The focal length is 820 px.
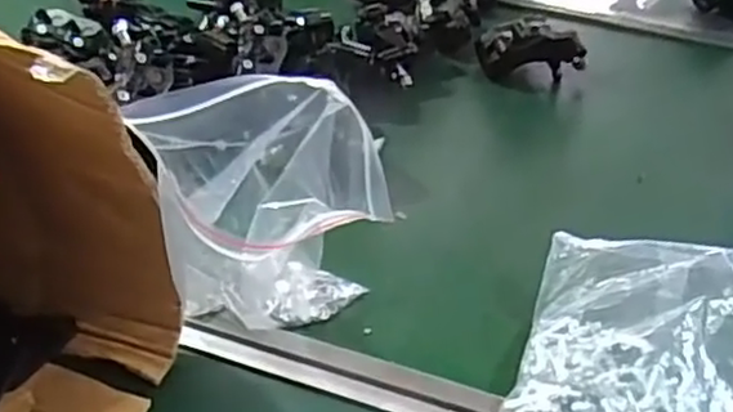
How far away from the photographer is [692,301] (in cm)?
56.4

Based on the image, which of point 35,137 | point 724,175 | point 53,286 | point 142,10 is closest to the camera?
point 35,137

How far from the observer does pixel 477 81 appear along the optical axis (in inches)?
36.52

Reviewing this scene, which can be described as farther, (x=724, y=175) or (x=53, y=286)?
(x=724, y=175)

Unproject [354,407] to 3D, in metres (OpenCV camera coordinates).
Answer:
(-0.008, 0.142, 0.577)

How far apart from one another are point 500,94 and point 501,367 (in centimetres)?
38.6

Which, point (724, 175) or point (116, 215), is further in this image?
point (724, 175)

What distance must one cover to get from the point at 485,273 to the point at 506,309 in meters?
0.050

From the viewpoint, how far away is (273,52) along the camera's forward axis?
2.792 feet

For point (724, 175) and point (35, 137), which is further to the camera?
point (724, 175)

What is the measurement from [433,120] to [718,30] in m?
0.441

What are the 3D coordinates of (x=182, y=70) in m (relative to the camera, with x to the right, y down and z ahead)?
(-0.178, -0.132, 0.810)

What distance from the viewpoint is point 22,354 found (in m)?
0.587

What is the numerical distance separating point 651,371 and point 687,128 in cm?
41.0

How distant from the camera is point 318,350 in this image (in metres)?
0.616

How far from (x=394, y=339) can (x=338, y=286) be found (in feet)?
0.211

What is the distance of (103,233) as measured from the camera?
570 mm

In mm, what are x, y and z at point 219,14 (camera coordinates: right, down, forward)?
(-164, -215, 939)

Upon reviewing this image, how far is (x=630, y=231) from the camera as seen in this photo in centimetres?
76.0

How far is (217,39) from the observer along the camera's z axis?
85.7 cm

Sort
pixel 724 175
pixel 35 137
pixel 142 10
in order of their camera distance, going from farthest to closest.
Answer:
pixel 142 10
pixel 724 175
pixel 35 137

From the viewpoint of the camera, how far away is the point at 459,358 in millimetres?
622

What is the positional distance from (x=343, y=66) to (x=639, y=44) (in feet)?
1.418
